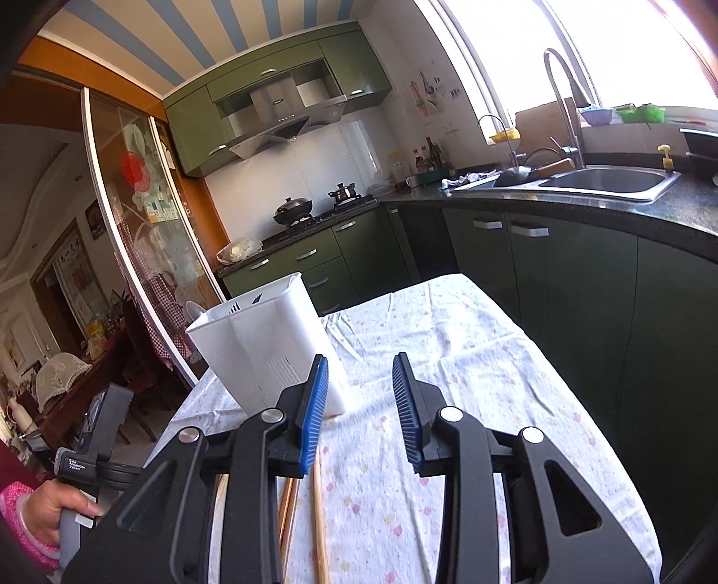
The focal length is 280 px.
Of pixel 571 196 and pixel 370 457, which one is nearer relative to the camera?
pixel 370 457

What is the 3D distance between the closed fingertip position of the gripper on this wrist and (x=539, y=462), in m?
0.092

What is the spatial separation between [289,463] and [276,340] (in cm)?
20.1

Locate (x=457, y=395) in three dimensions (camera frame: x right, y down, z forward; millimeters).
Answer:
(103, 102, 257)

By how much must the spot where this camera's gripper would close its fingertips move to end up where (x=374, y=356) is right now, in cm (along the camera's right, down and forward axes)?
(2.4, 4.7, 25.2)

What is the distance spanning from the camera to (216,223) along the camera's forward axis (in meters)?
2.120

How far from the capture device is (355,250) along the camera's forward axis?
1934 mm

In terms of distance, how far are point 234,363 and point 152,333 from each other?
1.418m

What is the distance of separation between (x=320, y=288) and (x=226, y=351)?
1729mm

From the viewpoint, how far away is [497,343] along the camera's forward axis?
29.5 cm

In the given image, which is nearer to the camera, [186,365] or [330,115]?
[186,365]

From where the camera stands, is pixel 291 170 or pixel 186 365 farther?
pixel 291 170

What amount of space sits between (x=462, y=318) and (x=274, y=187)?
2248 millimetres

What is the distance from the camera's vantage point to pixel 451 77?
116.3 cm

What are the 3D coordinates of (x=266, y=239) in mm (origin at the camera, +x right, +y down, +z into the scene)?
(-795, -506, 2321)

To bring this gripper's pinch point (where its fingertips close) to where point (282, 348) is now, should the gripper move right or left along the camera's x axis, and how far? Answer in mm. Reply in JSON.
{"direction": "left", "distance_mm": 73}

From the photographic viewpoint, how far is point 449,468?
0.063m

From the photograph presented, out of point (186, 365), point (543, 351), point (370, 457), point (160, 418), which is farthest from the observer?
point (160, 418)

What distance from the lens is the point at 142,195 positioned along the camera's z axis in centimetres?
113.2

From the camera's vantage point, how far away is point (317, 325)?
286 millimetres

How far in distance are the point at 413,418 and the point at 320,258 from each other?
74.01 inches

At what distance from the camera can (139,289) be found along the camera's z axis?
93.3 centimetres

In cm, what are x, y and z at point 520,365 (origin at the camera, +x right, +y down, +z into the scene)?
(17.4, 7.3, 25.0)

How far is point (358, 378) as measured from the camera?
348 mm

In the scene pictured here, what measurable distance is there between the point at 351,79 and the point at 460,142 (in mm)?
1005

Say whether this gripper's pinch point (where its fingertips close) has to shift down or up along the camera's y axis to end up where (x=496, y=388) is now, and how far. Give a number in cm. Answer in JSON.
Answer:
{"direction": "down", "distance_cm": 5.6}

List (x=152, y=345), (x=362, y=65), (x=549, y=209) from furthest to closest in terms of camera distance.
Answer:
(x=362, y=65), (x=152, y=345), (x=549, y=209)
